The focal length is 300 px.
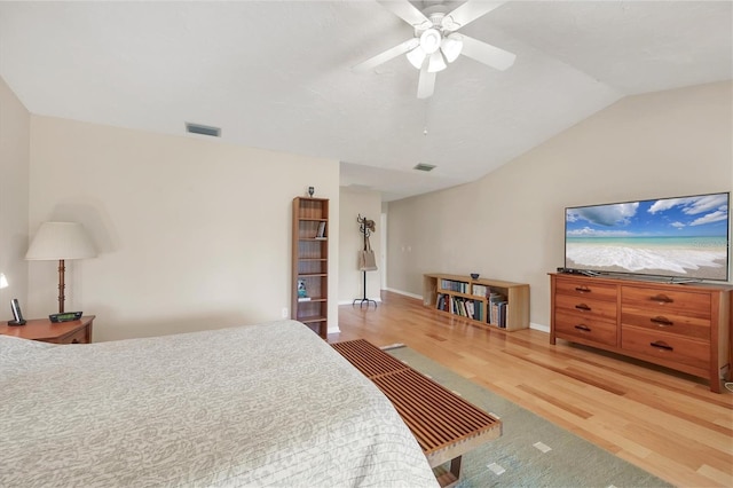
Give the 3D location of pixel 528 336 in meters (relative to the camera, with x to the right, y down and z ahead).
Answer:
(2.04, 1.16, 3.80)

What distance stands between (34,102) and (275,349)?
2973mm

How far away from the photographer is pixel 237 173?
3.33m

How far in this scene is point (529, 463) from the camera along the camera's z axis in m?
1.60

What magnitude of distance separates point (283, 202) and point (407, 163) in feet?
5.71

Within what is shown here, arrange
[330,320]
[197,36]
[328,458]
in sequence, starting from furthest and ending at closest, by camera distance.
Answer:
1. [330,320]
2. [197,36]
3. [328,458]

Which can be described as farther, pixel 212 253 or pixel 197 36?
pixel 212 253

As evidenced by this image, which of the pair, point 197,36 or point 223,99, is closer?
point 197,36

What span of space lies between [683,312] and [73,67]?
203 inches

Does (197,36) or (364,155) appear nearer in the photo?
(197,36)

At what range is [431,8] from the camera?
75.1 inches

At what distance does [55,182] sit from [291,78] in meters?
2.27

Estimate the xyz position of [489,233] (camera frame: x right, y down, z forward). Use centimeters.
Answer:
(195, -17, 476)

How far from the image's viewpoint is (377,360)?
2.21 meters

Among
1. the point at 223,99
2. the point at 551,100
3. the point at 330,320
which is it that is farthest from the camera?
the point at 330,320

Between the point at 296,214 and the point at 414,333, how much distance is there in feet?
6.90

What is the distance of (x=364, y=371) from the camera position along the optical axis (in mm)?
2002

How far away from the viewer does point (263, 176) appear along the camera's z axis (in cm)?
346

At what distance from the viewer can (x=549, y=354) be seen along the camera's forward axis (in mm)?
3156

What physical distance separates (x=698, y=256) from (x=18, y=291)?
5.65m

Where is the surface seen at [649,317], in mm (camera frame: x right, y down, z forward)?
(2538, 661, 2697)

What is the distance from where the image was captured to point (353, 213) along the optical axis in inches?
238

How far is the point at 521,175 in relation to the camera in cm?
427
